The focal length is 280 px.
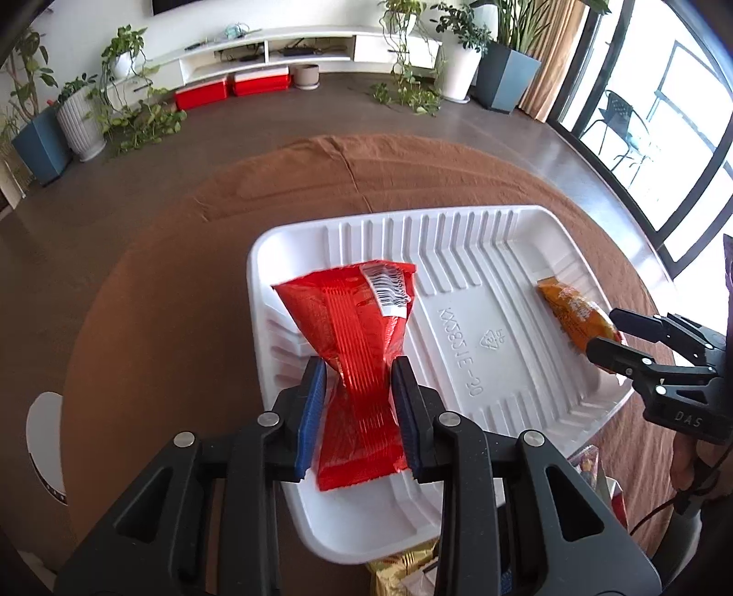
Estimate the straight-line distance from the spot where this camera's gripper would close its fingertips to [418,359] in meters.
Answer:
0.063

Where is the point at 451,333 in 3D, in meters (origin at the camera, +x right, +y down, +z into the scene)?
(0.065, 0.028, 0.189)

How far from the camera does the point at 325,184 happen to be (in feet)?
0.821

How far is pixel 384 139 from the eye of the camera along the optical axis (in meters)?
0.299

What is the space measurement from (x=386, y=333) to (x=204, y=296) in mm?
149

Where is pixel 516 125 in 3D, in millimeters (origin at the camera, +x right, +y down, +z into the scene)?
(1139, -1214, 1541)

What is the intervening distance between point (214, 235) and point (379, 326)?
180 mm

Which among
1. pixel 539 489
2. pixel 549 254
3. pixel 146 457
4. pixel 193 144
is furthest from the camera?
pixel 193 144

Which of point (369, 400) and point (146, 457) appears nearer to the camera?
point (369, 400)

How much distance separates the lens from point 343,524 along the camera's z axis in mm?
109

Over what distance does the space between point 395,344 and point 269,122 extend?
145.2cm

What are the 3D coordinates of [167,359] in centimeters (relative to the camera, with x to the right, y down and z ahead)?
(-13.3, 4.5, 16.2)

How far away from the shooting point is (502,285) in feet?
0.701

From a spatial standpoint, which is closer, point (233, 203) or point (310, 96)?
point (233, 203)

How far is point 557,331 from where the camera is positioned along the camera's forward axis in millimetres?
196

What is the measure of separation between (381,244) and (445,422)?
150 mm

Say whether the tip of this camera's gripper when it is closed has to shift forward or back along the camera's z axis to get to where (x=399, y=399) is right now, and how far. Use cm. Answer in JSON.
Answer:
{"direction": "back", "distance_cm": 4.3}

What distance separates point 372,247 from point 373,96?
1.659 m

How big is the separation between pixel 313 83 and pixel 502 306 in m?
1.807

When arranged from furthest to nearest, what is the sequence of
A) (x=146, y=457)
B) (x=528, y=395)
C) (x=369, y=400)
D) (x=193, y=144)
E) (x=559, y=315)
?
(x=193, y=144), (x=559, y=315), (x=528, y=395), (x=146, y=457), (x=369, y=400)

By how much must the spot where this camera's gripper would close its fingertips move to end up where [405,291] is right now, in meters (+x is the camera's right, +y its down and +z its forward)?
(0.020, -0.036, -0.013)

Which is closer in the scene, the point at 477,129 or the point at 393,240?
the point at 393,240

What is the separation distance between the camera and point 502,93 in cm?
144.6

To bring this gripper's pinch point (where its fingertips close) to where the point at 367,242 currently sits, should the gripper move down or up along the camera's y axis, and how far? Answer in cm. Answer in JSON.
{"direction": "up", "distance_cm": 7.1}

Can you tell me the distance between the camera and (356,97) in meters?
1.373

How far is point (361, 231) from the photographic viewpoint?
194mm

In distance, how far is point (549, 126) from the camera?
1.738 meters
